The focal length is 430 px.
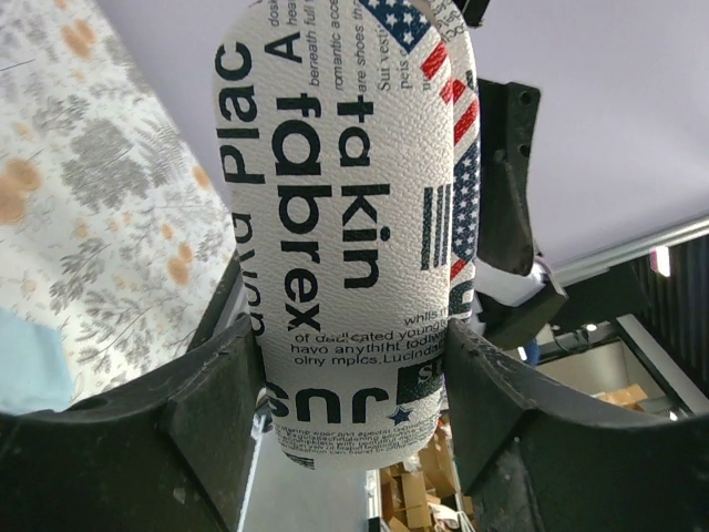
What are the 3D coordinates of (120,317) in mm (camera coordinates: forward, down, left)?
(435, 48, 239)

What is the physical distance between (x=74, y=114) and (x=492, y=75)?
578 millimetres

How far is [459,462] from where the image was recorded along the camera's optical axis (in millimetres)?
121

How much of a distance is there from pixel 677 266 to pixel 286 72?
469.7 cm

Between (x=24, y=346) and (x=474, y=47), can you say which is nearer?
(x=24, y=346)

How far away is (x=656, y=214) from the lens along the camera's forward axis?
2.667 feet

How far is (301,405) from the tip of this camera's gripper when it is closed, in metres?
0.03

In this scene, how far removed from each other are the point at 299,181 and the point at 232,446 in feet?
0.23

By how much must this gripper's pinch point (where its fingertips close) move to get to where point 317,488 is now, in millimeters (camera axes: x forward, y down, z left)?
(542, 332, 60)

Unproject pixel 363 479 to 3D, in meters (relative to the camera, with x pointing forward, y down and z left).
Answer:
(0.901, 0.438, -0.016)

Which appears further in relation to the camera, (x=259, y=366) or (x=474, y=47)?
(x=474, y=47)

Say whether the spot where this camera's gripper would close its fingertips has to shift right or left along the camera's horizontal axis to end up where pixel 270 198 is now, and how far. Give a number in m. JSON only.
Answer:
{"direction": "left", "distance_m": 0.019}

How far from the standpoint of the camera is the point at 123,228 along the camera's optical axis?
1.595ft

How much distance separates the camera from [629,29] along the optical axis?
0.63 metres

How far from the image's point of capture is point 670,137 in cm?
72.6

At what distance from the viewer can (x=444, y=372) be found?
13.9 centimetres

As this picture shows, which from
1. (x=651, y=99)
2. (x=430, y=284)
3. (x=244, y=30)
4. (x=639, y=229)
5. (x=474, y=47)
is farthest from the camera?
(x=639, y=229)

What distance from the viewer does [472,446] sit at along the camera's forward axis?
0.348 ft

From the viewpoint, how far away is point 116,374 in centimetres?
40.5

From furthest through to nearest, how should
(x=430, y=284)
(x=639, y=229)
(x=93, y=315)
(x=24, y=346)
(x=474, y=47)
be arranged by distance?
(x=639, y=229) > (x=474, y=47) > (x=93, y=315) > (x=24, y=346) > (x=430, y=284)

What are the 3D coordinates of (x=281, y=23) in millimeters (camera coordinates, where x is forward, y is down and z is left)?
(95, -55, 16)

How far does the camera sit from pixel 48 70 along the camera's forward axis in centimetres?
46.4

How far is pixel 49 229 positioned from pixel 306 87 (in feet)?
1.30

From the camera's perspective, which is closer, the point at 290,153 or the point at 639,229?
the point at 290,153

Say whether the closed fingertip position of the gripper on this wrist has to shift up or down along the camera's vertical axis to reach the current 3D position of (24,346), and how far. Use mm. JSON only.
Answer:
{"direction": "down", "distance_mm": 40}

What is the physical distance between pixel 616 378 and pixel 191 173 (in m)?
4.43

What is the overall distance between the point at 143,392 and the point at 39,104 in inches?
19.37
